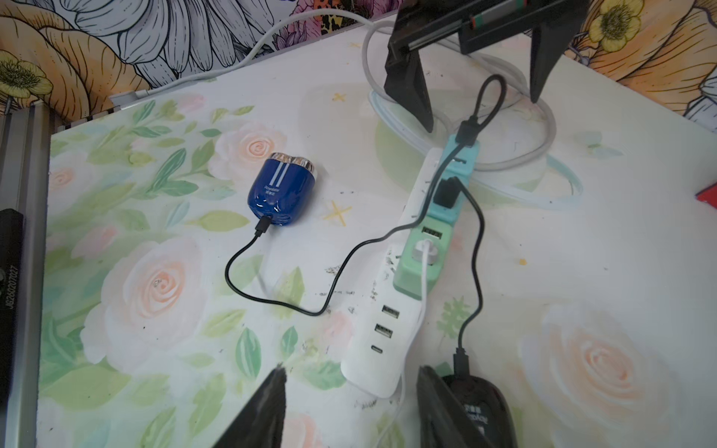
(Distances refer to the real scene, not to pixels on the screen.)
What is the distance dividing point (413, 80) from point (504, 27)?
7.3 cm

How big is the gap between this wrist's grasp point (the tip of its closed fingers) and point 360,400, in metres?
0.105

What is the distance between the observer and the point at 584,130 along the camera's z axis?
0.301 meters

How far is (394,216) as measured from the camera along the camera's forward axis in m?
0.252

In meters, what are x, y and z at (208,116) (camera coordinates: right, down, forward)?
(-0.195, -0.150, 0.340)

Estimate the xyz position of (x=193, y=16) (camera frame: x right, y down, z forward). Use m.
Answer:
(-0.245, -0.314, 0.387)

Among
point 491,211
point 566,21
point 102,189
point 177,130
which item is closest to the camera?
point 566,21

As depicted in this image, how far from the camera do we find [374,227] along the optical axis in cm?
24.7

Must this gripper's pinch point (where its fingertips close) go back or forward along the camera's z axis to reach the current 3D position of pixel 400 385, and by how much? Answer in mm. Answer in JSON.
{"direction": "forward", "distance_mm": 89}

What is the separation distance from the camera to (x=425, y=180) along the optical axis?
271 millimetres

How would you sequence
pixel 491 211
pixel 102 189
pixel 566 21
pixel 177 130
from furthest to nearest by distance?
pixel 177 130 → pixel 102 189 → pixel 491 211 → pixel 566 21

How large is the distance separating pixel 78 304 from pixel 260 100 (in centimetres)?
29.0

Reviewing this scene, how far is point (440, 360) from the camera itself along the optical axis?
190 mm

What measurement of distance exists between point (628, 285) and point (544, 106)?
0.220m

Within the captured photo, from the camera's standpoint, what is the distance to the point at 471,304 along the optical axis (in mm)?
210

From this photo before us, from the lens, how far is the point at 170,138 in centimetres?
32.1

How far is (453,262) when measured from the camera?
8.94 inches

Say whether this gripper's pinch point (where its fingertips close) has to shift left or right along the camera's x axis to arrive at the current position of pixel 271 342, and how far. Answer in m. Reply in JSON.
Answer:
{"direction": "left", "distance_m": 0.065}

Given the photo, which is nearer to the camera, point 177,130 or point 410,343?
point 410,343

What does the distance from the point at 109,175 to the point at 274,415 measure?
360mm

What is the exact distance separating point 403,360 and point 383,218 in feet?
0.395

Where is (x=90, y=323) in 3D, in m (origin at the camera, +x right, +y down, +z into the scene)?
(-0.223, 0.070, 0.214)

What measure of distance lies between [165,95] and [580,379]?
559 mm

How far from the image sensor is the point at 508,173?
0.900 ft

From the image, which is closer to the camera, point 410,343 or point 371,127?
point 410,343

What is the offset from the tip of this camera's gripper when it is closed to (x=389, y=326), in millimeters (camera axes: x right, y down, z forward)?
(30, 19, 108)

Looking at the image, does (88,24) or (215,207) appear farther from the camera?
(88,24)
